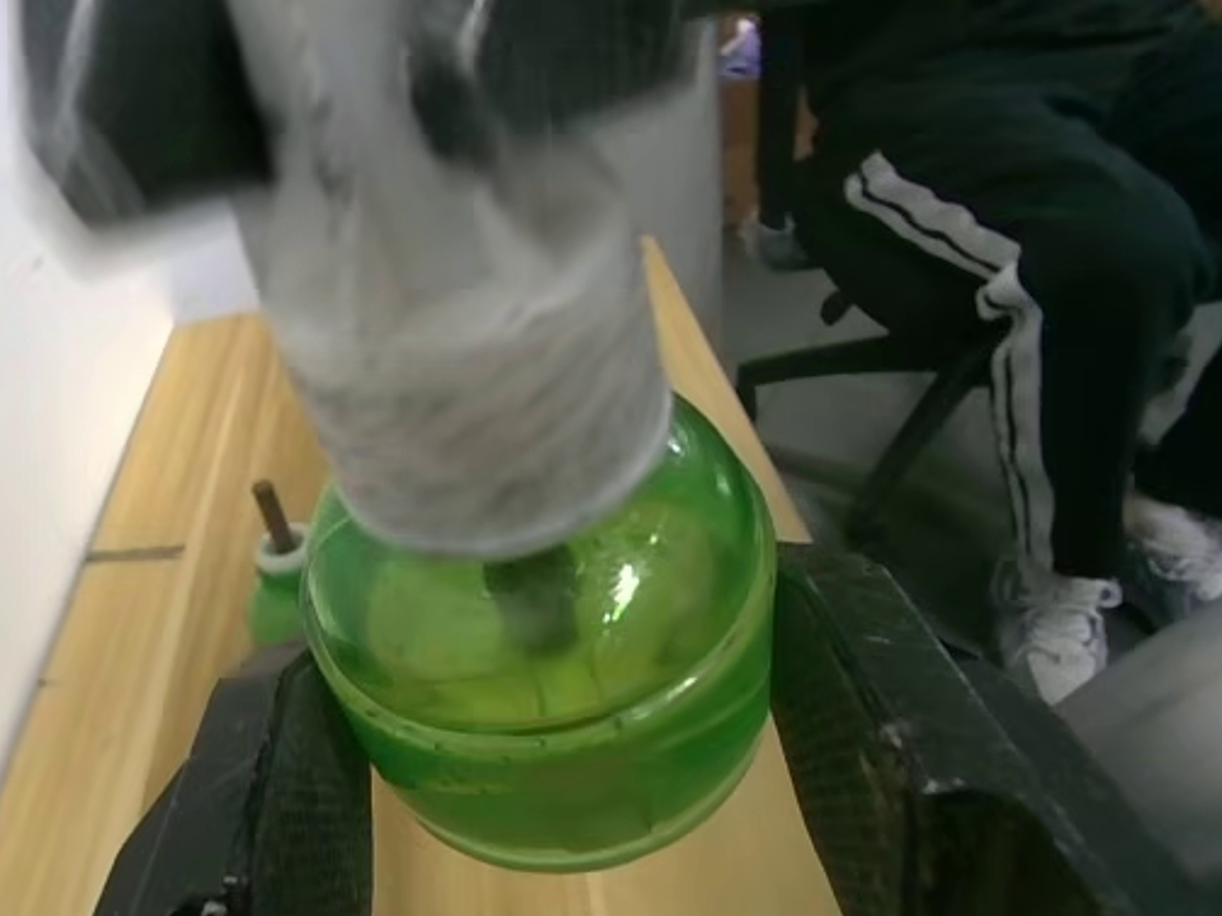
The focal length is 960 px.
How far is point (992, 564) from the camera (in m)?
1.041
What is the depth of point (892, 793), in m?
0.064
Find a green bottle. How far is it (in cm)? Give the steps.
Position in the image: (562, 705)
Endpoints: (347, 712), (770, 599)
Span in pixels = √((770 − 347)² + (712 − 599)²) = 438 px
True span ≈ 3.7 cm
Distance from the camera = focal length × true span / span in pixels = 960 × 3.7 / 438 = 8.1 cm
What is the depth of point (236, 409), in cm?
46.6
